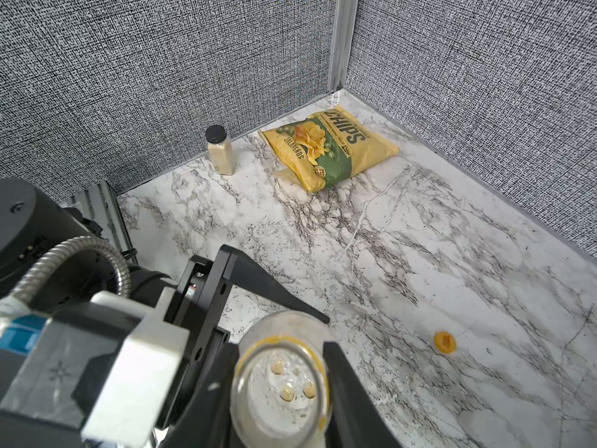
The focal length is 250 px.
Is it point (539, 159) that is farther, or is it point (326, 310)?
point (539, 159)

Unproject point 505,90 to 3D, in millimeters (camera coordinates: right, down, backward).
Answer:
(413, -250, -517)

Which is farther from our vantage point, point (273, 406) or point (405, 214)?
point (405, 214)

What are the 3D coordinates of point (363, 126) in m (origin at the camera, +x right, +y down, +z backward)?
(0.177, -0.249, -0.692)

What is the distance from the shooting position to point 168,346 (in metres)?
0.096

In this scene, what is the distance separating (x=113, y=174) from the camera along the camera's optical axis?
59.6 cm

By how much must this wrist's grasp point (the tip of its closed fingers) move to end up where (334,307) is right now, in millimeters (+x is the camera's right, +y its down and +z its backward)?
(65, 86, -345)

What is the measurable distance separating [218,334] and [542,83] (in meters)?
0.655

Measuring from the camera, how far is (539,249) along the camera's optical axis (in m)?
0.508

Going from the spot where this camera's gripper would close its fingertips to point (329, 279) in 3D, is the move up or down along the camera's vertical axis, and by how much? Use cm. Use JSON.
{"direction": "down", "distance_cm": 4.7}

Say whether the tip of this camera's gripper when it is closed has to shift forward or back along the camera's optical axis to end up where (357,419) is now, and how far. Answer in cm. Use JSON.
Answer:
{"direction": "back", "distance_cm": 4.2}

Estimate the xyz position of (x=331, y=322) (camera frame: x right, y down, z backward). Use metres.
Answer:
(0.053, 0.153, -0.428)

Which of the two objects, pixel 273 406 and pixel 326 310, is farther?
pixel 326 310

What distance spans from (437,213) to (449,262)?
10.6 cm

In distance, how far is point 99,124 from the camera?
51.1 centimetres

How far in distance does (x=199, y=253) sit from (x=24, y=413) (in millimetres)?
425

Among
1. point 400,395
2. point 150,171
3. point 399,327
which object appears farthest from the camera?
point 150,171

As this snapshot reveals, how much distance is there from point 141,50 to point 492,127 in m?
0.751

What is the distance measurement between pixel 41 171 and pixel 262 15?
58.6 cm

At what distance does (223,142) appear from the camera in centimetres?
53.0

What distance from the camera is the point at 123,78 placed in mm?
489

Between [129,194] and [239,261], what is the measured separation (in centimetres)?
54.1

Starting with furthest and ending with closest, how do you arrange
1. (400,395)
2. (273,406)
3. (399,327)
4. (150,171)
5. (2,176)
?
1. (150,171)
2. (2,176)
3. (399,327)
4. (400,395)
5. (273,406)

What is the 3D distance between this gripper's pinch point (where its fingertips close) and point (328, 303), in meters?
0.362

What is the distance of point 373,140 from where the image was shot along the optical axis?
23.26 inches

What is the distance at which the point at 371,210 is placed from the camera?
21.61 inches

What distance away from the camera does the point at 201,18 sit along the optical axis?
506mm
